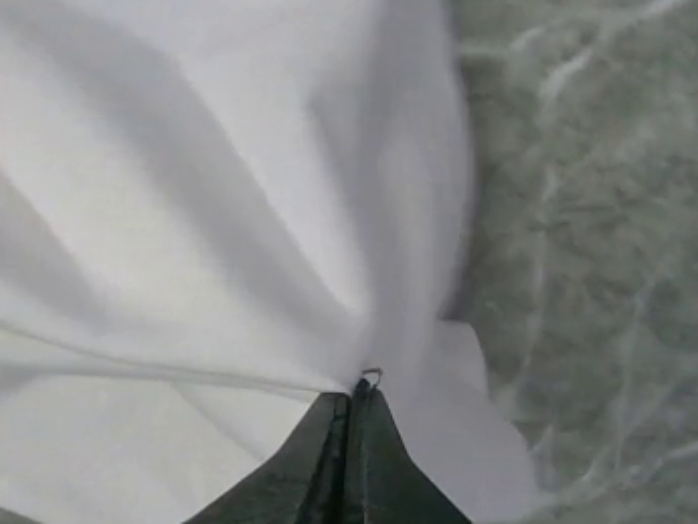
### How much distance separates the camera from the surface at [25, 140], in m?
0.224 metres

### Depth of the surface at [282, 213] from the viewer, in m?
0.215 metres

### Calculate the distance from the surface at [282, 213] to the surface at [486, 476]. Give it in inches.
4.3 inches

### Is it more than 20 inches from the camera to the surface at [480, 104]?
No

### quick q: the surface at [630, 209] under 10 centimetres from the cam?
No

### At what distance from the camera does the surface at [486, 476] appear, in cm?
25.1 centimetres

